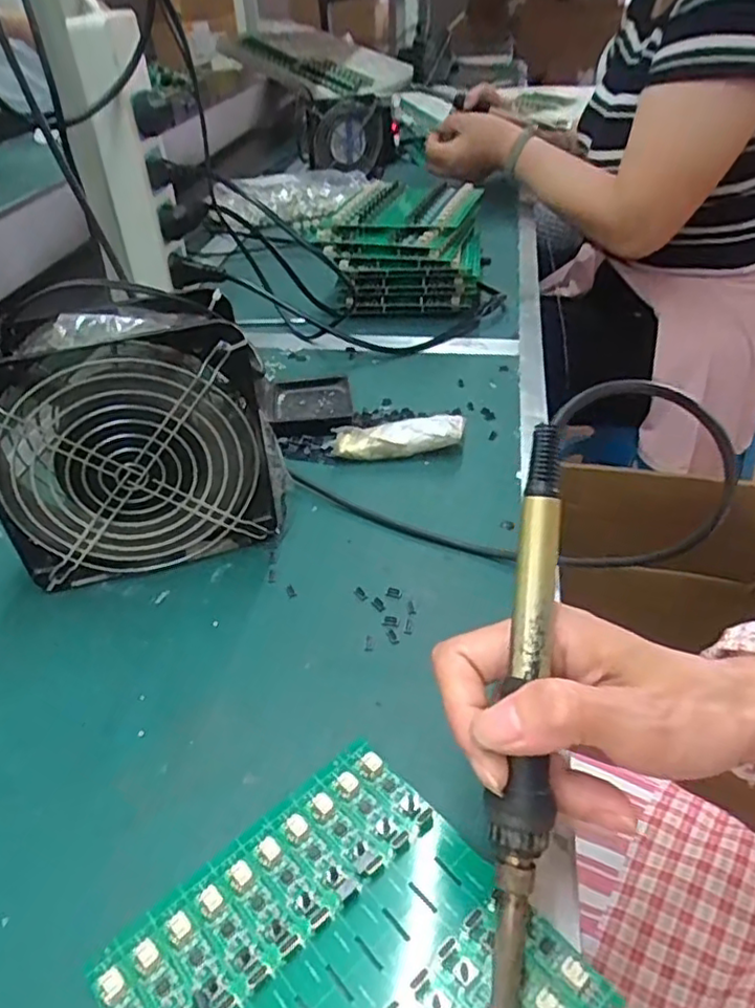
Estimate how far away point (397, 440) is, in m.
0.47
